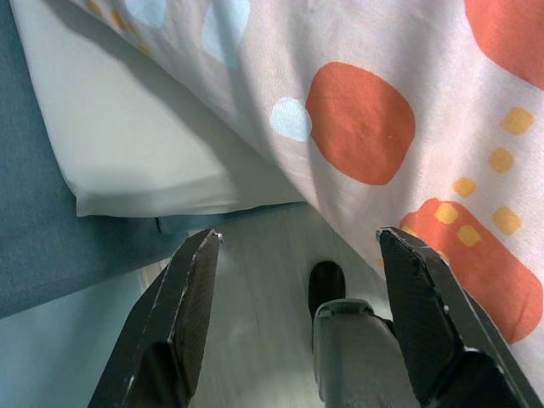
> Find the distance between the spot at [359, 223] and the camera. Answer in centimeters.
around 19.9 cm
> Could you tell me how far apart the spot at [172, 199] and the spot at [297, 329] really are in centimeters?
around 47.3 cm
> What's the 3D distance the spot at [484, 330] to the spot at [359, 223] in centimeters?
around 13.0 cm
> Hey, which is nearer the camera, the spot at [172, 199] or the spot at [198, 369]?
the spot at [198, 369]
